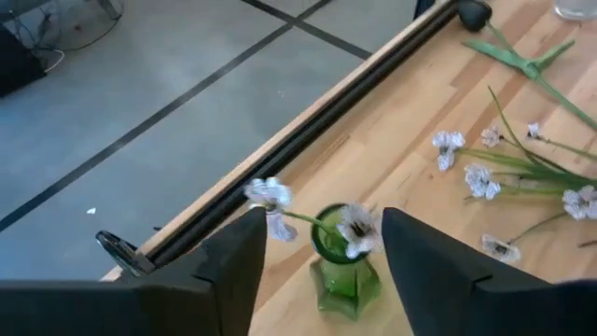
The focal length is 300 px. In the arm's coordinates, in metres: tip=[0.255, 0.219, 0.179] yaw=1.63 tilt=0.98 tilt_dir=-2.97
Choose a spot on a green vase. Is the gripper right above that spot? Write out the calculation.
Green vase: at (345, 275)
Spot straight below the gripper: (348, 317)
Offset right in the picture ≈ 0.003 m
Offset up in the picture ≈ 0.015 m
Picture right, in the arm's axes = (cos(yaw), sin(yaw)) = (cos(1.63), sin(1.63)) = (-0.059, 0.998)
Picture up, in the arm's axes = (-sin(yaw), cos(yaw)) = (-0.998, -0.059)
Move = offset right · picture right + offset up · picture up = 0.003 · (-0.059, 0.998) + 0.015 · (-0.998, -0.059) = (-0.015, 0.002) m
Target = tip + move = (0.255, 0.219) + (-0.015, 0.002) = (0.240, 0.221) m
Length of the move = √((-0.015)² + 0.002²) = 0.015 m
Lined up (within 0.02 m)? 0.015 < 0.02, so yes
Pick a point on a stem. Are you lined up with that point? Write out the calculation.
Stem: at (510, 242)
Spot straight below the gripper: (348, 317)
Offset right in the picture ≈ 0.154 m
Offset up in the picture ≈ 0.060 m
Picture right, in the arm's axes = (cos(yaw), sin(yaw)) = (cos(1.63), sin(1.63)) = (-0.059, 0.998)
Picture up, in the arm's axes = (-sin(yaw), cos(yaw)) = (-0.998, -0.059)
Move = offset right · picture right + offset up · picture up = 0.154 · (-0.059, 0.998) + 0.060 · (-0.998, -0.059) = (-0.069, 0.150) m
Target = tip + move = (0.255, 0.219) + (-0.069, 0.150) = (0.186, 0.369) m
Length of the move = √((-0.069)² + 0.150²) = 0.165 m
Lined up (within 0.02 m)? 0.165 ≥ 0.02, so no
